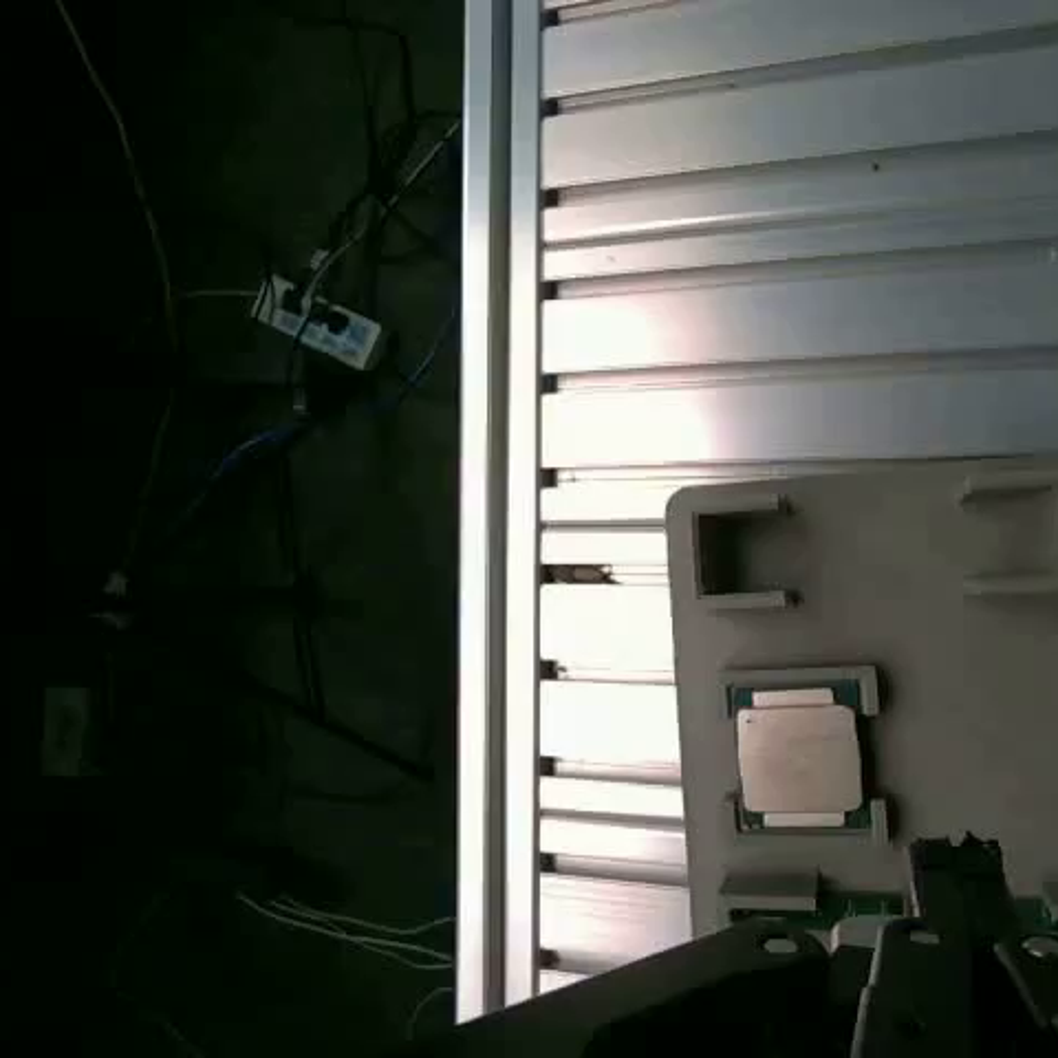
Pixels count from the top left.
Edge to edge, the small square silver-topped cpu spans 0.042 m.
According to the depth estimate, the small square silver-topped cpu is 0.312 m from the camera.
